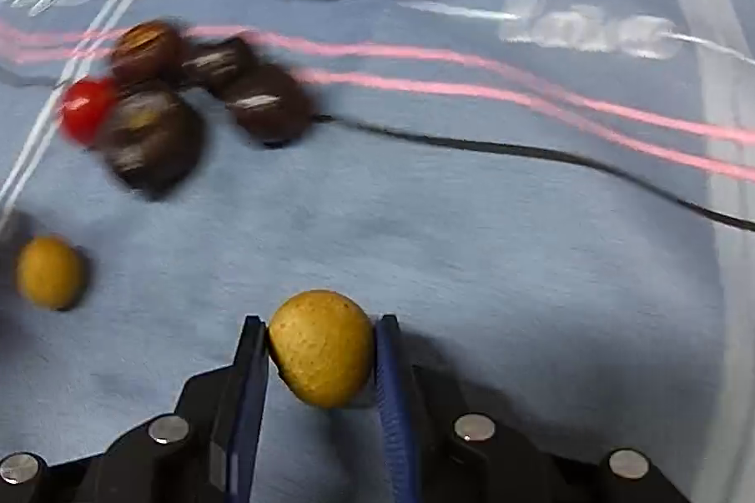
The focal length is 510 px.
Relative to the tomato at (87, 103), the small yellow fruit at (319, 329) is on the right in the image.
the depth move for the small yellow fruit at (319, 329) to reach the tomato at (87, 103), relative to the camera, is farther
Vertical direction in the photo, the small yellow fruit at (319, 329) to the tomato at (87, 103): up.
